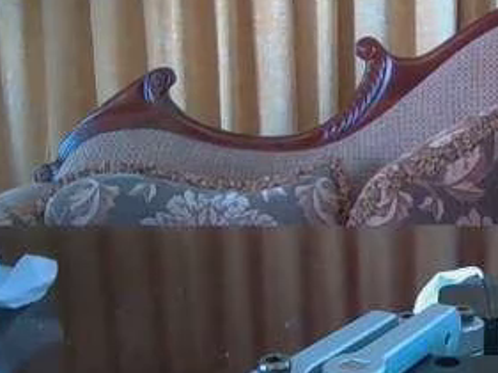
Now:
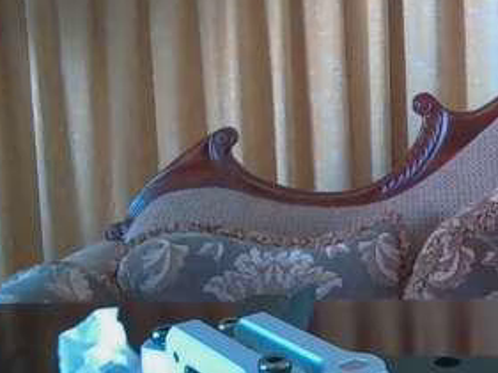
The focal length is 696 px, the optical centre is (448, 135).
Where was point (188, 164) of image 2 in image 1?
[121, 104]
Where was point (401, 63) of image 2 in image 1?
[349, 8]
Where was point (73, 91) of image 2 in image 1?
[4, 28]
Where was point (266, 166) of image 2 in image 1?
[209, 110]
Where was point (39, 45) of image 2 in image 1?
out of view
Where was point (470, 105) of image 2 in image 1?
[417, 52]
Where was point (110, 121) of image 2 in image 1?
[45, 61]
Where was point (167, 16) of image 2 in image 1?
out of view
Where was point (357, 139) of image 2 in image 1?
[302, 86]
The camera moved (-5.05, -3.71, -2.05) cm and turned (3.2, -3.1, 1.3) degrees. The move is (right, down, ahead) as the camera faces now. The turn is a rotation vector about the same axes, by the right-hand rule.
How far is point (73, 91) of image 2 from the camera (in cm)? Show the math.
In image 1: (4, 28)
Lens distortion: too large to triangulate
Estimated depth ≈ 245.8 cm
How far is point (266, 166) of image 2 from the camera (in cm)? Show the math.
In image 1: (209, 110)
Lens distortion: small
Without the rotation = (209, 110) rotated by (-3.2, 3.1, -1.3) degrees = (250, 154)
Shift in x = 250 - 266 = -16 px
Pixels from centre = 250 - 448 = -198 px
Depth = (focal length * move right - pixels from centre * move ahead) / shift = (696 * (-5.05) - (-198) * (-2.05)) / (-16) = (-3514.8 - 405.9) / (-16) = -3920.7 / (-16) = 245.0 cm
